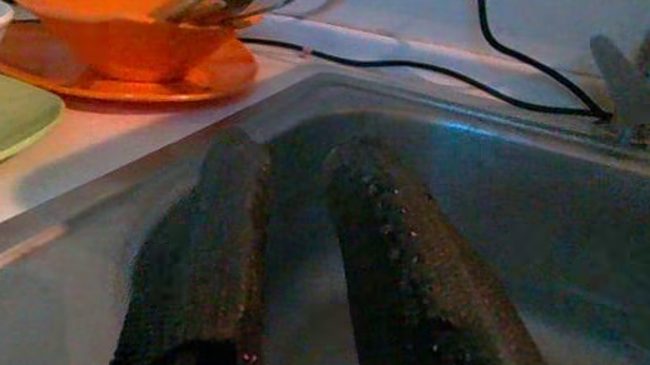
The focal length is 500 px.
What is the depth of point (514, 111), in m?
0.445
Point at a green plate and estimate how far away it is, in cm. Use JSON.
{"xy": [0, 116], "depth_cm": 28.4}
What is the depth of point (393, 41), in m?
0.507
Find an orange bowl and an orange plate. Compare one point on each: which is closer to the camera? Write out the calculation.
Orange bowl: pixel (103, 20), depth ≈ 32.5 cm
Orange plate: pixel (228, 68), depth ≈ 43.4 cm
Depths: 32.5 < 43.4
Closer to the camera: orange bowl
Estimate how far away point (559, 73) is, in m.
0.444
